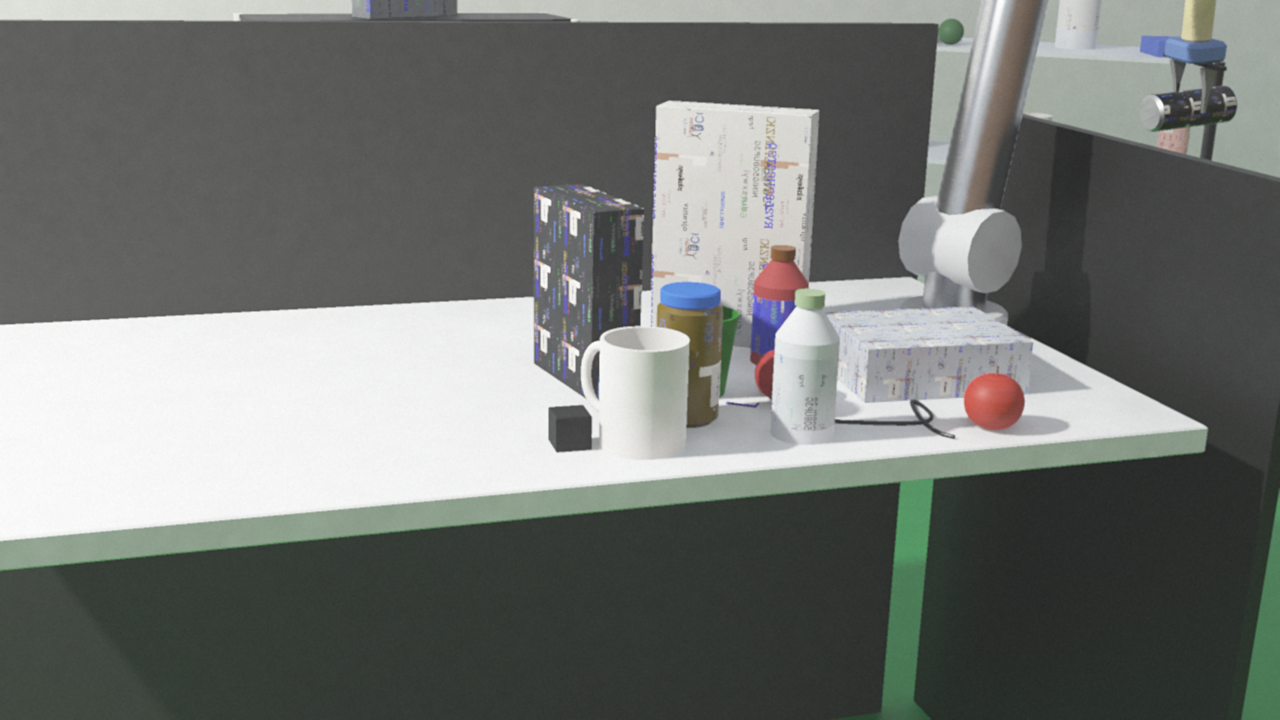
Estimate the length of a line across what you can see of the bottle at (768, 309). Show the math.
Physical span ≈ 11.9 cm
Edge pixels: (751, 345), (795, 256)
Span in pixels = √((795 - 751)² + (345 - 256)²) = 99 px
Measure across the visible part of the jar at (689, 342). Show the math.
Physical span ≈ 15.0 cm
Edge pixels: (689, 282), (689, 427)
Span in pixels = 427 - 282 = 145 px
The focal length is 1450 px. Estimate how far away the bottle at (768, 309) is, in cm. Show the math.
Distance = focal length · physical span / span in pixels = 1450 · 11.9 / 99 = 174.3 cm
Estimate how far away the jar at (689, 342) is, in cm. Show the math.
Distance = focal length · physical span / span in pixels = 1450 · 15.0 / 145 = 150.0 cm
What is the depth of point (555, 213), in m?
1.611
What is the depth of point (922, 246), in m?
1.838
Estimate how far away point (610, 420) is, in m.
1.427
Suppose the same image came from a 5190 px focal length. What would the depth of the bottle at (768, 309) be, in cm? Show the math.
Distance = focal length · physical span / span in pixels = 5190 · 11.9 / 99 = 623.8 cm
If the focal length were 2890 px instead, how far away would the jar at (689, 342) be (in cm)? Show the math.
Distance = focal length · physical span / span in pixels = 2890 · 15.0 / 145 = 299.0 cm
